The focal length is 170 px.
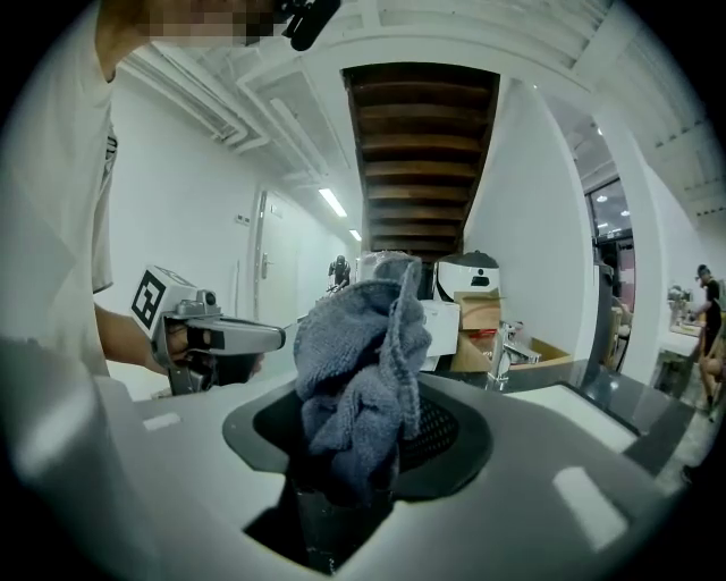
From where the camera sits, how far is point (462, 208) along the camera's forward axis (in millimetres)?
1772

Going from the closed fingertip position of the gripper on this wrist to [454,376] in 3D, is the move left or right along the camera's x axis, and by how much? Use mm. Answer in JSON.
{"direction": "right", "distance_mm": 283}

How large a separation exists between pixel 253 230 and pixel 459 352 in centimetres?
239.6

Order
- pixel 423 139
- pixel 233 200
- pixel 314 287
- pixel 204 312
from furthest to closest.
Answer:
pixel 314 287
pixel 233 200
pixel 423 139
pixel 204 312

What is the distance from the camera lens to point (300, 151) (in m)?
1.56

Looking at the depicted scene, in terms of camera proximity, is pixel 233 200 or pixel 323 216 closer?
pixel 233 200

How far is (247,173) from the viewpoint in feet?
5.22

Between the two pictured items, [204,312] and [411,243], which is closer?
[204,312]

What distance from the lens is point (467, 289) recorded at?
3.954 feet

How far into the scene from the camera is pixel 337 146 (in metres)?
1.75

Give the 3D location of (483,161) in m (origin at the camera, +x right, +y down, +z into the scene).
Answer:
(1.174, -1.182, 1.200)

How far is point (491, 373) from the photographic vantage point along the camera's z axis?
39.6 cm

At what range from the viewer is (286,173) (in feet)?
7.02

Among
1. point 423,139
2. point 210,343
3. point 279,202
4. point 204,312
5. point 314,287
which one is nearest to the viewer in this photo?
point 210,343

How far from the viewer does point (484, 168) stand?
132.2 cm

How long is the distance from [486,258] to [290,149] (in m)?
2.33

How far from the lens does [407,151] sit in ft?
4.45

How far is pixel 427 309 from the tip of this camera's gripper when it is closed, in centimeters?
110.5

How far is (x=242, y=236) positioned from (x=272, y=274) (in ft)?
2.24

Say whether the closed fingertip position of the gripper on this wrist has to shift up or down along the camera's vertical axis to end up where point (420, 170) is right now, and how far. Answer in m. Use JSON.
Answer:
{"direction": "up", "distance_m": 1.199}

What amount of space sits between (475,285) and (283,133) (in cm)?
222.7

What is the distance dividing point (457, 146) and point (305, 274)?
2.90 metres

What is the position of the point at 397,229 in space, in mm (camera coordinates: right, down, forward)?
(497, -748, 2180)

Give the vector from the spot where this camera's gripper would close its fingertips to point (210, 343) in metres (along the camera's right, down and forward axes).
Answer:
(-0.144, 0.005, 0.029)

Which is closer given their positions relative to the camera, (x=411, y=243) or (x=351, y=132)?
(x=351, y=132)

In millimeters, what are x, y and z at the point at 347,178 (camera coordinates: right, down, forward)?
(-186, -1612, 2321)

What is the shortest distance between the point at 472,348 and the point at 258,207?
254.9 centimetres
